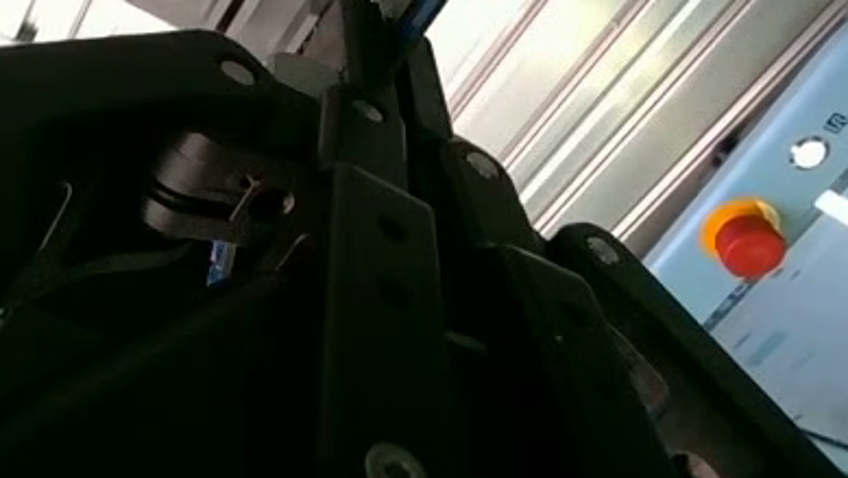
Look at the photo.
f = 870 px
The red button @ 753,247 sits 39.3 centimetres from the camera.
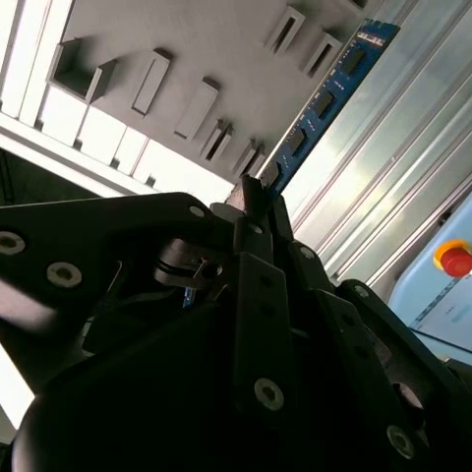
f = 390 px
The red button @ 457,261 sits 37.5 centimetres from the camera.
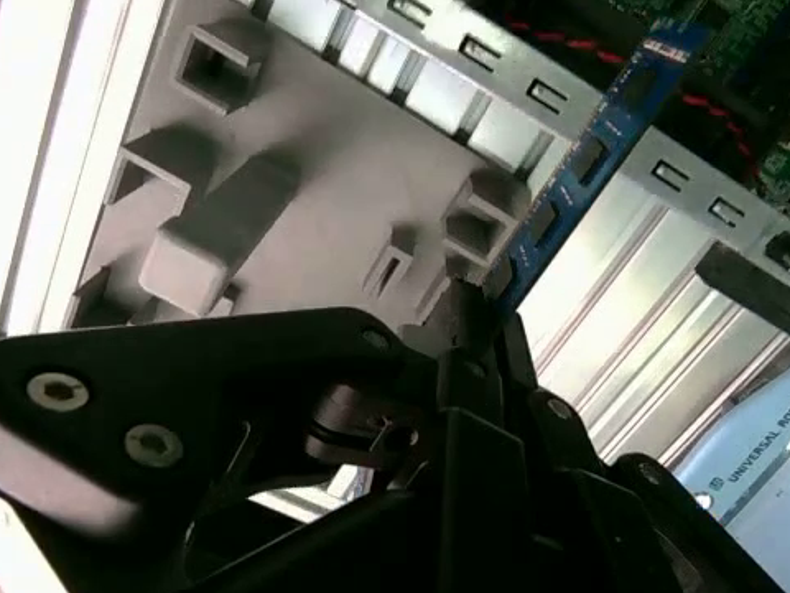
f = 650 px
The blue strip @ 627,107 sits 14.0 centimetres from the camera.
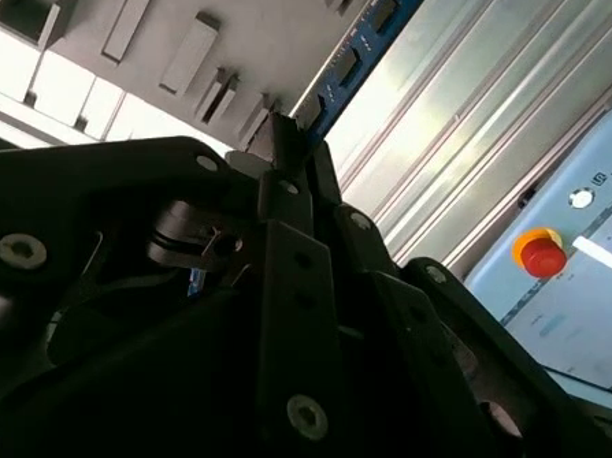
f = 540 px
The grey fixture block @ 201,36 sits 34.9 centimetres from the camera.
